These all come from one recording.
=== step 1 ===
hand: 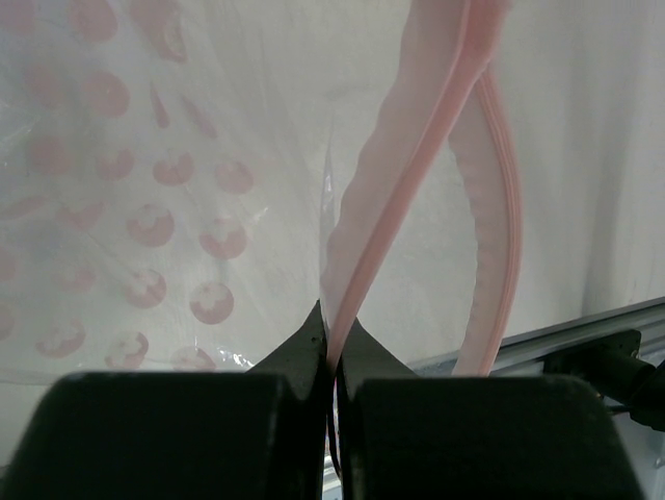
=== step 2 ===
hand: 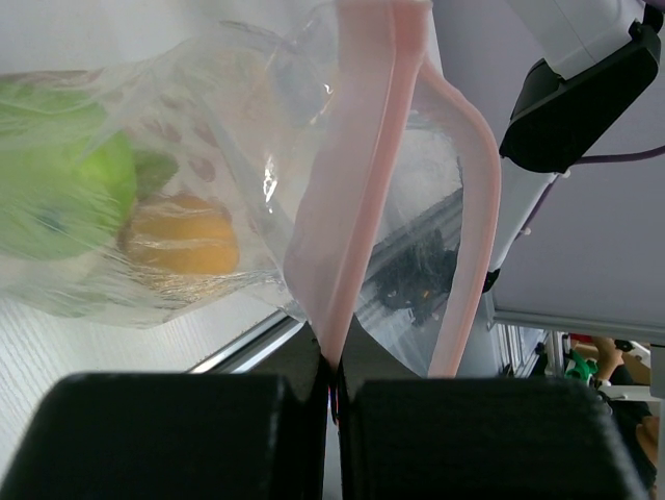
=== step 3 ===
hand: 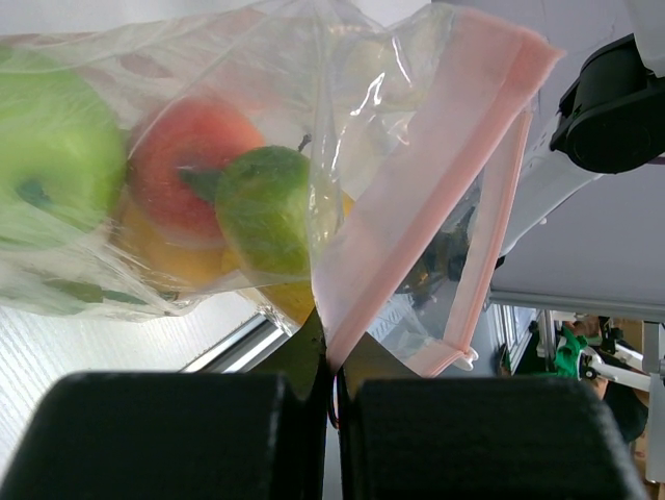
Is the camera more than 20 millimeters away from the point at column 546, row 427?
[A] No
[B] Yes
B

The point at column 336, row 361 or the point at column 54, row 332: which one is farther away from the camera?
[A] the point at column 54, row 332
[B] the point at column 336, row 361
A

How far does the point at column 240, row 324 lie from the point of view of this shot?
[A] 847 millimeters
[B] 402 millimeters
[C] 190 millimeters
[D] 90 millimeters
B

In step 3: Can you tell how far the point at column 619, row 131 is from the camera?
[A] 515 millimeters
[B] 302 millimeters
B

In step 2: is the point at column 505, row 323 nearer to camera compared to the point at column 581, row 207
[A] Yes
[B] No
B

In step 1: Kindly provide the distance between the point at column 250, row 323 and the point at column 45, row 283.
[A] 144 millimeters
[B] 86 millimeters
A

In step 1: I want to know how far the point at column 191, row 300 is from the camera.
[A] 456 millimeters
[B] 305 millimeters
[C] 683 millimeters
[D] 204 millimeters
B

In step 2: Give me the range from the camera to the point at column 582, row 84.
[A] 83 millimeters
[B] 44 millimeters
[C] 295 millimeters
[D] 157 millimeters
C

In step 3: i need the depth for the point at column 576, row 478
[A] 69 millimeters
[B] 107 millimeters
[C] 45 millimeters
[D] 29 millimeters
D

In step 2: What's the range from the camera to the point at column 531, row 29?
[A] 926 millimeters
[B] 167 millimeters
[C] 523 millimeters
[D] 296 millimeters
D

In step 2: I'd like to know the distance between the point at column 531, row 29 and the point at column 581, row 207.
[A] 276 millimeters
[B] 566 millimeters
B

